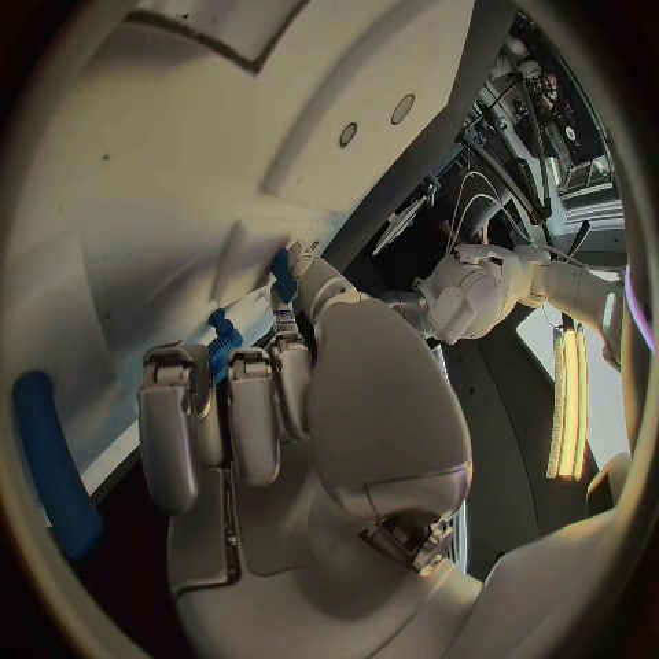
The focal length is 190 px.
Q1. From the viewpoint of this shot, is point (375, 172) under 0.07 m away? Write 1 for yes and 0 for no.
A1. 0

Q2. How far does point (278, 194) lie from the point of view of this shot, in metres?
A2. 0.076 m, roughly.

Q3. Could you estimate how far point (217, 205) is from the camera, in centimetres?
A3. Point (217, 205) sits about 6.1 cm away.

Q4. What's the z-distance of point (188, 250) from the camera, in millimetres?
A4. Roughly 63 mm from the viewpoint.

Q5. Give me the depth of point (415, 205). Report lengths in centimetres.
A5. 118.6 cm, roughly.

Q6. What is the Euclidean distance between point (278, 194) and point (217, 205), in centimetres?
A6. About 2.8 cm.

